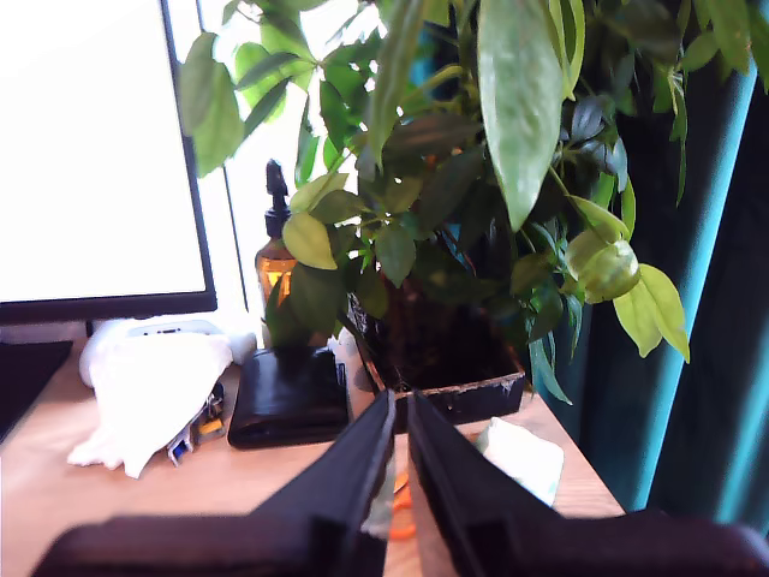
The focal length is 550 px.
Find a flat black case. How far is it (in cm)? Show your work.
Pixel: (288, 396)
Opposite edges: (236, 401), (346, 392)
Span in the image = √((346 - 236)² + (401 - 392)²) = 110 px
Physical span ≈ 9.1 cm
Depth = focal length × physical span / span in the image = 550 × 9.1 / 110 = 45.5 cm
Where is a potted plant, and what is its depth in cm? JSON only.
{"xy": [470, 228], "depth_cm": 40.5}
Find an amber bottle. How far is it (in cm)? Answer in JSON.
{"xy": [275, 265], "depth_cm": 48.9}
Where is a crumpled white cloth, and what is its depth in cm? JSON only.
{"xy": [149, 391], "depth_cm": 43.6}
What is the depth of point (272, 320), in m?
0.506
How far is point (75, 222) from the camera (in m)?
0.379
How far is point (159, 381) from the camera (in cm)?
43.8
